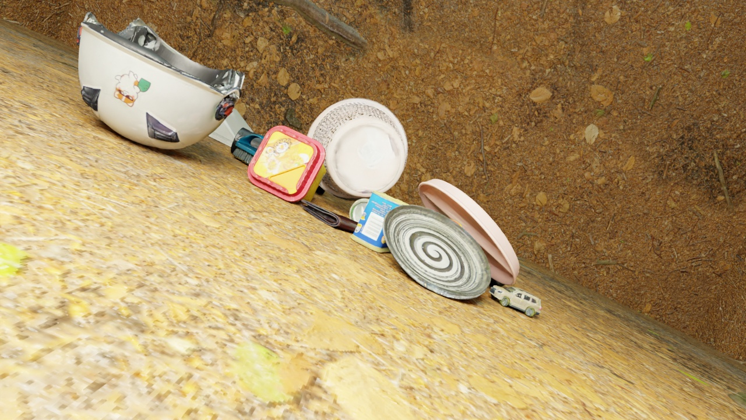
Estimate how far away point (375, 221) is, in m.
0.830
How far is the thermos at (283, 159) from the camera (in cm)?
129.7
